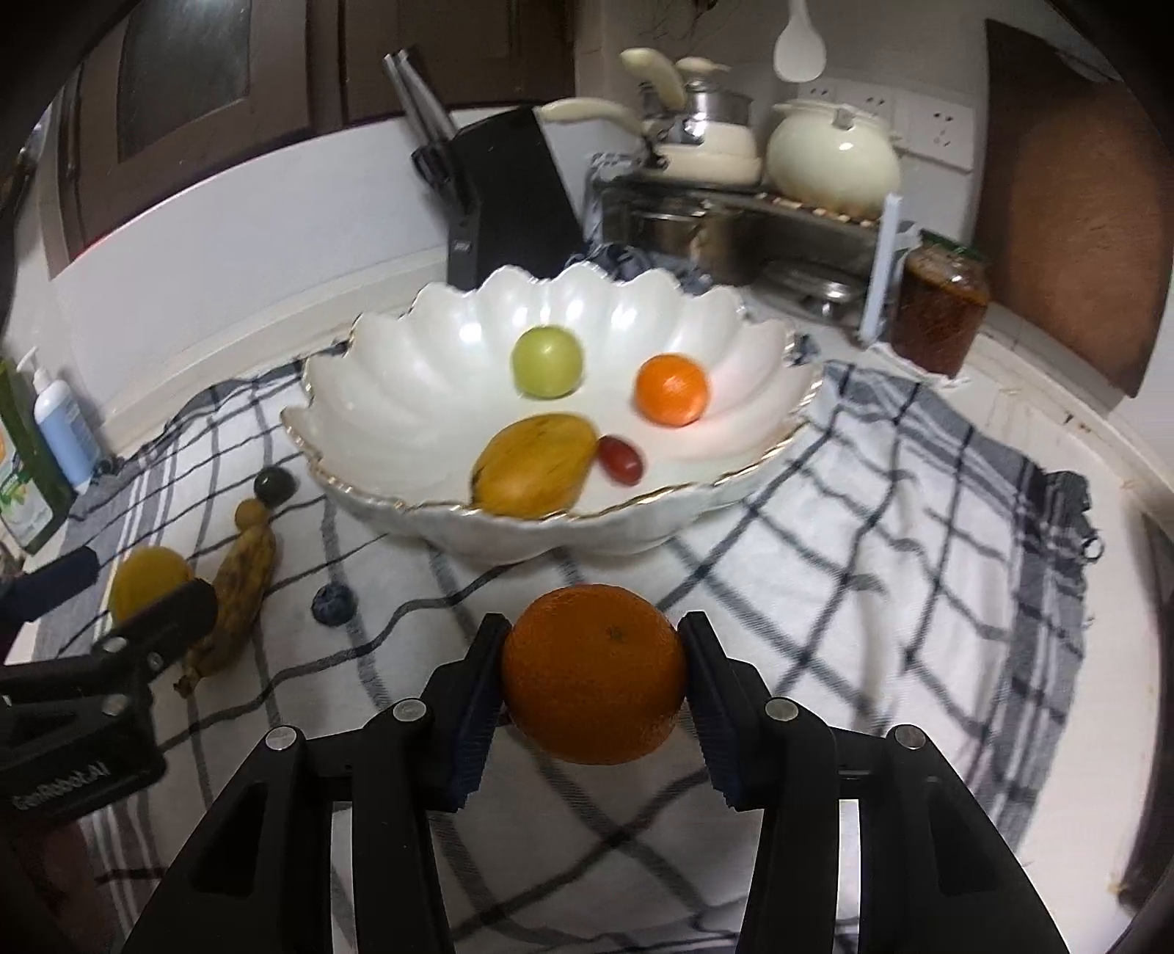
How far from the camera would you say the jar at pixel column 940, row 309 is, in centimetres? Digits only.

30.9

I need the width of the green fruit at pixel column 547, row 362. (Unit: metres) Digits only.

0.047

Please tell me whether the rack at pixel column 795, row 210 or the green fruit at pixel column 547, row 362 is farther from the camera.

rack

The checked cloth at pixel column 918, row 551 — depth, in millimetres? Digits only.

194

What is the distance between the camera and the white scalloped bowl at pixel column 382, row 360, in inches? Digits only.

10.7

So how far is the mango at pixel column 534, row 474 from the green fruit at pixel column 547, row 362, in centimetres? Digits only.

11.3

